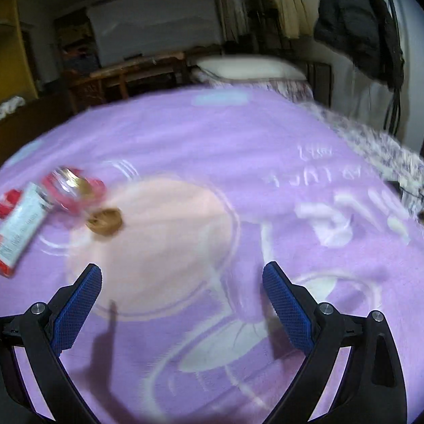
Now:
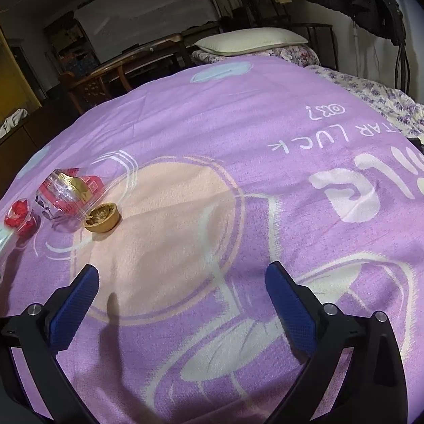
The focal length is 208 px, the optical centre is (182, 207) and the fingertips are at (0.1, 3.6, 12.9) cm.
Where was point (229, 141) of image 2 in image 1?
[227, 168]
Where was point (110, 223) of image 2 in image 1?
[113, 226]
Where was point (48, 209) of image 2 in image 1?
[48, 203]
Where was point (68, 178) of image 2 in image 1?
[74, 177]
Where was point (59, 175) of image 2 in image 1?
[66, 173]
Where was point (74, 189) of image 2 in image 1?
[79, 189]
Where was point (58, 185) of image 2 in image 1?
[64, 182]
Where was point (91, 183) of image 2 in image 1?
[96, 186]
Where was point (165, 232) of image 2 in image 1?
[167, 240]
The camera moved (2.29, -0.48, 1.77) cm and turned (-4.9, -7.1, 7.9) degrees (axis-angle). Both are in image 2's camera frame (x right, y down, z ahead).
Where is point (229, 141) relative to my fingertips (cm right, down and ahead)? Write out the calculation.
Same point in image 1: (227, 168)
Lens distortion: too large to triangulate
Depth by eye ≈ 19.5 cm
Right of the camera ≈ 4.6 cm
Down from the camera ≈ -6.5 cm
From the fingertips = (right, down, depth) - fingertips = (4.6, -6.5, 19.5) - (0.1, 3.6, 12.9) = (4.5, -10.1, 6.6) cm
Would closing now pinch that exact spot? no
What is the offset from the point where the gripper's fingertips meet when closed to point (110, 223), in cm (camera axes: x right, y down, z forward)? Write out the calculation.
Same point in image 1: (113, 226)
Lens distortion: small
Without the rotation = (113, 226) rotated by (4.9, 7.1, -7.9) degrees = (143, 215)
Shift in x = 143 - 110 = 33 px
Pixels from centre = 143 - 182 = -39 px
Depth = (focal length × move right - pixels from centre × move ahead) / shift = (208 × 2.29 - (-39) × 1.77) / 33 = (476.32 - (-69.03)) / 33 = 545.35 / 33 = 16.5 cm
Right of the camera ≈ -6.0 cm
Down from the camera ≈ 1.3 cm
From the fingertips = (right, down, depth) - fingertips = (-6.0, 1.3, 16.5) - (0.1, 3.6, 12.9) = (-6.1, -2.3, 3.6) cm
Would closing now pinch that exact spot? no
